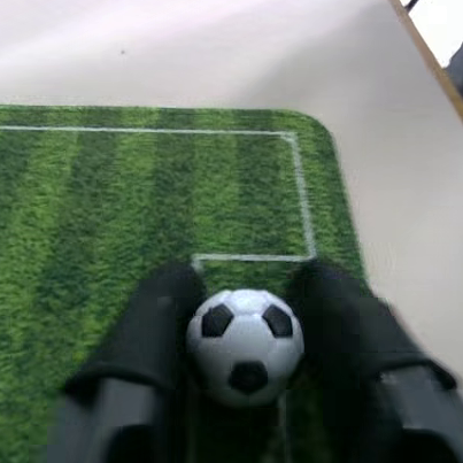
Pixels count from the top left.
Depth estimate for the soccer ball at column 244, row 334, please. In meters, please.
The camera is 0.079 meters from the soccer ball at column 244, row 334.
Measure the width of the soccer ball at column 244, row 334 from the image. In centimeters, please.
2.0 centimeters or so.
